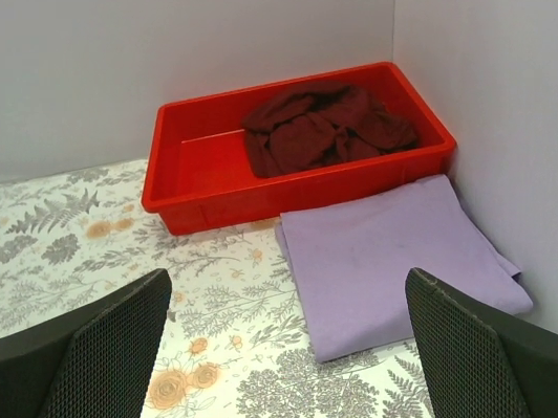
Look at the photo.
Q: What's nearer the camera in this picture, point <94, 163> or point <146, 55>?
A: point <146, 55>
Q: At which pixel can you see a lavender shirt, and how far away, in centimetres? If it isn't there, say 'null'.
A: <395, 257>, 49.7 centimeters
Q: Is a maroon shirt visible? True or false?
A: true
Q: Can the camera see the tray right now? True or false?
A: true
